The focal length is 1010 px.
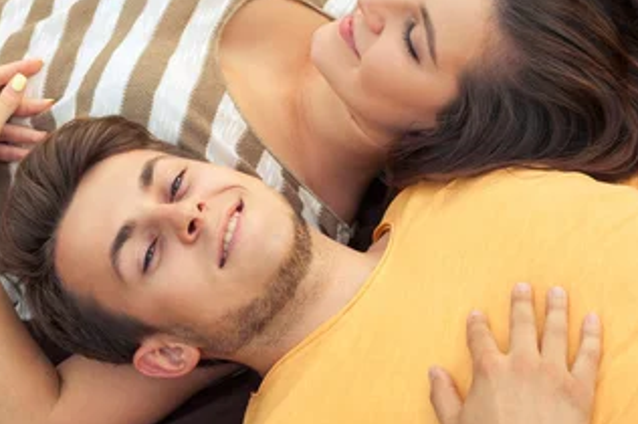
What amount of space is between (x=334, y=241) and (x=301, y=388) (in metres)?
0.38

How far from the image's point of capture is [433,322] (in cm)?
205

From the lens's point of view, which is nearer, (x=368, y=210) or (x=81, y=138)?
(x=81, y=138)

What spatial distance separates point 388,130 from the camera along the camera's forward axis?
2.38 metres

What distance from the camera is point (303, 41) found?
8.49 feet

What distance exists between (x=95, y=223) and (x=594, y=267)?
1000 millimetres

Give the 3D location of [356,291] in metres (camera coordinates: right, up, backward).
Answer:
(0.08, -0.17, -2.19)

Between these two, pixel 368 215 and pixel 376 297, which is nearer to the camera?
pixel 376 297

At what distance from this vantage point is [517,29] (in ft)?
7.37

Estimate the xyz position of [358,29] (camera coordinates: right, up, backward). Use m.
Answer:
(0.09, 0.42, -2.32)

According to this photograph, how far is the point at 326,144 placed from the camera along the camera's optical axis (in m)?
2.50

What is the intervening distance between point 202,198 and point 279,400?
0.46 metres

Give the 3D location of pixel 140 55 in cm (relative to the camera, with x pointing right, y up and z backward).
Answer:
(-42, 37, -235)

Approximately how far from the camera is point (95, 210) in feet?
6.80

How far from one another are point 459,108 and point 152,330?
32.8 inches

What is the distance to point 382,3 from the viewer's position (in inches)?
90.3

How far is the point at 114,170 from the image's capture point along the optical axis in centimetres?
209

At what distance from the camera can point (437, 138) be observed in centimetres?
231

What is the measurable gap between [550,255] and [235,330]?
2.14 ft

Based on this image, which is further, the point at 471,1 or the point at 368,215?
the point at 368,215

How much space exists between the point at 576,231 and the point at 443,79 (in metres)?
0.45
